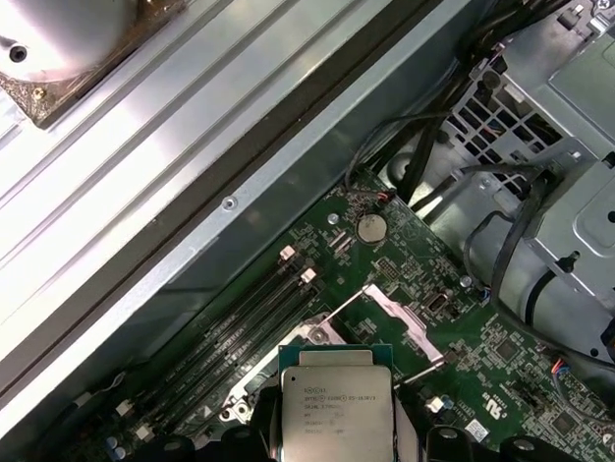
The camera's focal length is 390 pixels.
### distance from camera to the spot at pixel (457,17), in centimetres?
13.8cm.

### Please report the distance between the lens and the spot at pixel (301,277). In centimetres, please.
25.8cm.

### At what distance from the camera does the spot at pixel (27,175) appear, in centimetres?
30.6cm.

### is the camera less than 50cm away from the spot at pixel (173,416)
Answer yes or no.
Yes.

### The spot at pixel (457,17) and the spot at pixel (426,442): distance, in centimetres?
14.0cm.

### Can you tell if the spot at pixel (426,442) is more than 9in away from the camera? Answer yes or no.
No.

